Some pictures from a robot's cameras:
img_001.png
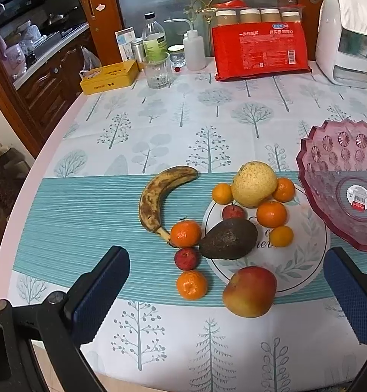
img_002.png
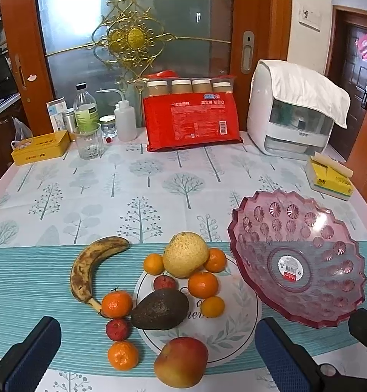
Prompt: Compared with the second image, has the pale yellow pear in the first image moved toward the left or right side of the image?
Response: Right.

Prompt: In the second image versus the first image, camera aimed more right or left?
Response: Right.

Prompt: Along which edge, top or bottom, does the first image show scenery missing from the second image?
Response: Bottom.

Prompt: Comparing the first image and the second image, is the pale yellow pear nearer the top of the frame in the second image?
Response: No.

